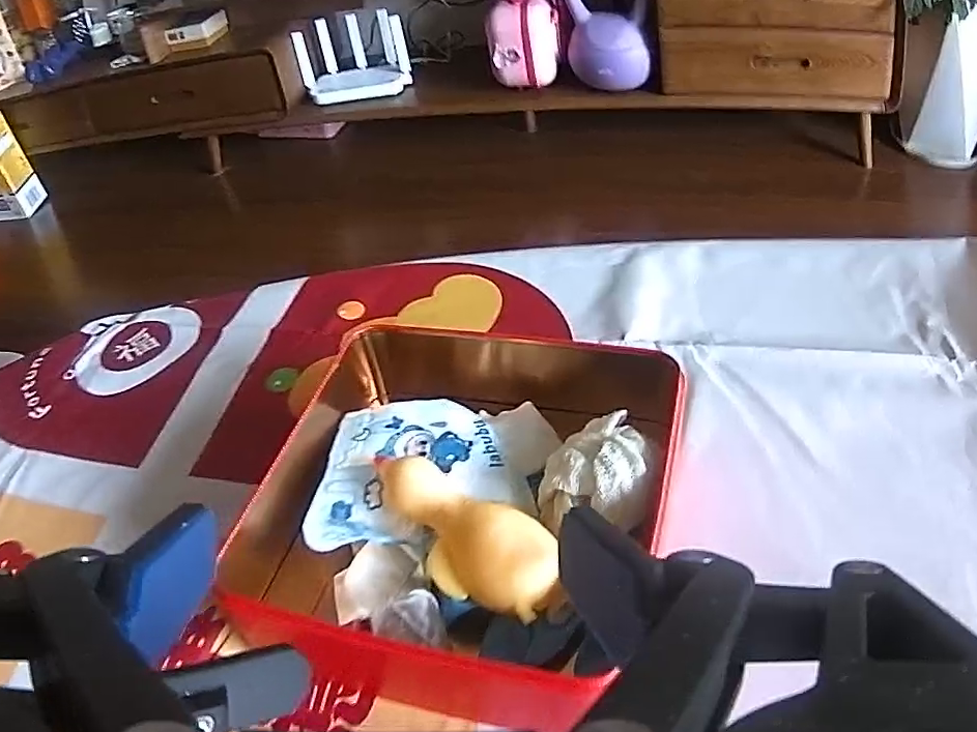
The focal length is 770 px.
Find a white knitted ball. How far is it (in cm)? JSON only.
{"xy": [600, 463], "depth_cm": 32.7}
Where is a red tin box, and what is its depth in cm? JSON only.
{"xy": [408, 665], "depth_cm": 28.5}
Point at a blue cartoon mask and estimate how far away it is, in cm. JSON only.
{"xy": [352, 500], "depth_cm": 37.7}
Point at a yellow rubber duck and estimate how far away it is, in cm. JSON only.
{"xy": [491, 540], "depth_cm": 31.4}
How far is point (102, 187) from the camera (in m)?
2.073
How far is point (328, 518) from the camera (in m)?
0.374
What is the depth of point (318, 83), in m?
1.777
